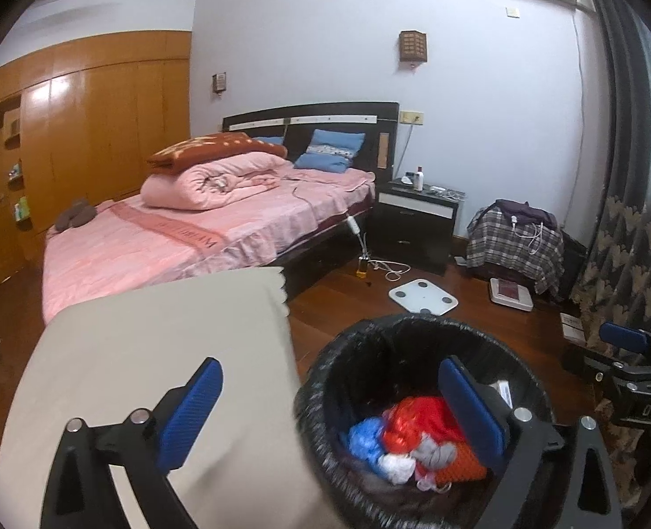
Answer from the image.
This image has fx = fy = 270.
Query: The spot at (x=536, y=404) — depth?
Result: 9.8 in.
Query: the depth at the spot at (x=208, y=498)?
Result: 6.8 in.
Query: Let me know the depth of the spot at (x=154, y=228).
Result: 39.3 in.
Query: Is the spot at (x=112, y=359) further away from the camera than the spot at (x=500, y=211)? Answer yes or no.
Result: No.
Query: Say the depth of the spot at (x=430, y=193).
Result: 56.6 in.
